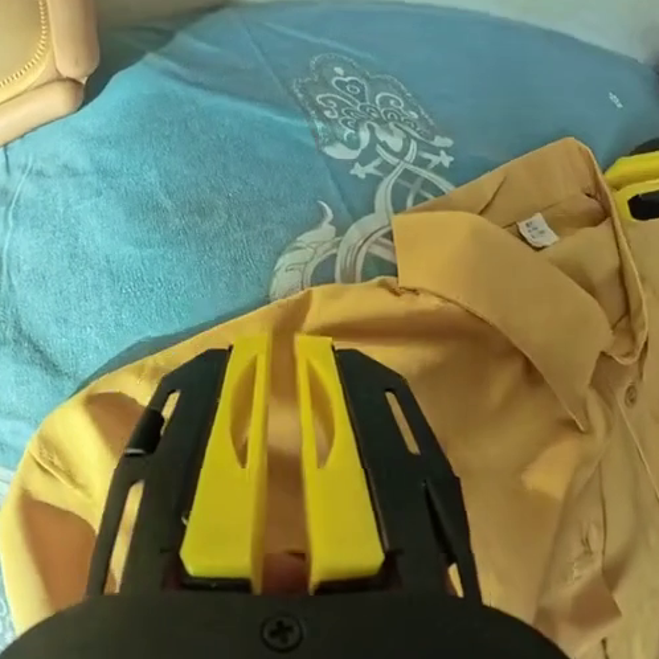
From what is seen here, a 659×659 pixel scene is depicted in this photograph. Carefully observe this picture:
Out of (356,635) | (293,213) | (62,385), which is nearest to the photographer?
(356,635)

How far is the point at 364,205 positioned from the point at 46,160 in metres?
0.22

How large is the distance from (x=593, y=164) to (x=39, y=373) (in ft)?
1.42

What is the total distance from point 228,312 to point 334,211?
0.294 feet

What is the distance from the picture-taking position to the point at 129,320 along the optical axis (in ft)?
0.60

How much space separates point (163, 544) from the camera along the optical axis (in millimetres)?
57

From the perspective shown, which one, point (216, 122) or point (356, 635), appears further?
point (216, 122)

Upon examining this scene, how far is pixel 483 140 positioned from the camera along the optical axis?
26.2cm

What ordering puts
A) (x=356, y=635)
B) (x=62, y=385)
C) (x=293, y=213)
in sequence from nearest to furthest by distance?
(x=356, y=635) → (x=62, y=385) → (x=293, y=213)

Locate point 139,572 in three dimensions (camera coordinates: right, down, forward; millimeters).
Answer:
(-33, 44, 52)

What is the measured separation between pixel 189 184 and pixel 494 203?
20.4 cm

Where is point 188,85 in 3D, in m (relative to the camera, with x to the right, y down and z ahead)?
(-0.097, -0.181, 0.227)

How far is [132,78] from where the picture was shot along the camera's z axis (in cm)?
22.2

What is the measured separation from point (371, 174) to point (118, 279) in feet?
0.56

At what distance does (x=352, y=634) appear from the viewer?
45 millimetres

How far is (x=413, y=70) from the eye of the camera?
10.74 inches

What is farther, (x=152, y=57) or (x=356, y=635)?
(x=152, y=57)

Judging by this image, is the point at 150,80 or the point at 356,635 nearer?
the point at 356,635

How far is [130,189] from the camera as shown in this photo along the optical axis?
7.92 inches

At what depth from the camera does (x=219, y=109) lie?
0.23 meters

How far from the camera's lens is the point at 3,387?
0.16 meters

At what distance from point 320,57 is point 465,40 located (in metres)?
0.17

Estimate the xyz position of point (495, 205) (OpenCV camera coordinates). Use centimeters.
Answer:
(11.8, -8.7, 24.3)
